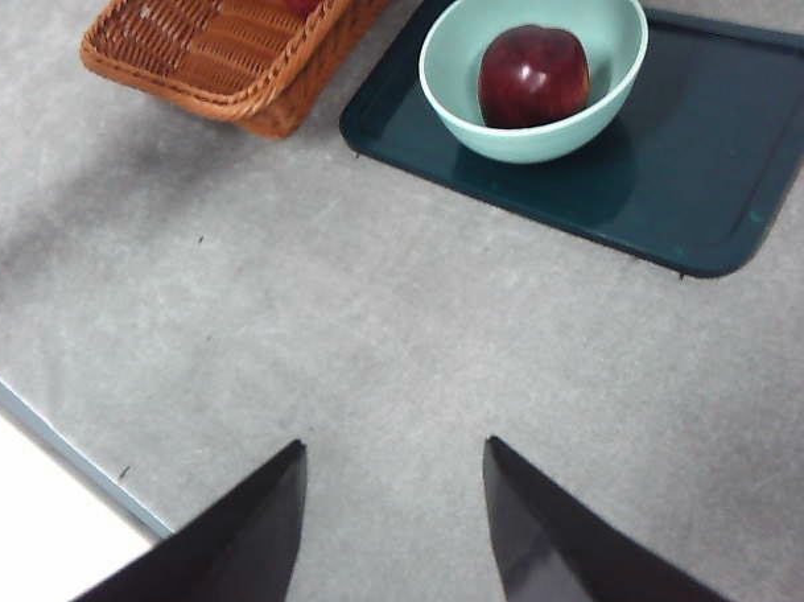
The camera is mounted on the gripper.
1. In the approach direction, what's the distance between the fingertips and the round glossy dark maroon plum located at <532, 75>? Answer in mm. A rough figure will do.
about 235 millimetres
2. Should the end effector go left or right so it's aligned with the round glossy dark maroon plum located at <532, 75>?
right
3. Up or down, and how much, to bring the fingers in line with the round glossy dark maroon plum located at <532, 75> in the wrist camera picture? Answer in mm. A rough figure will do.
76 millimetres up
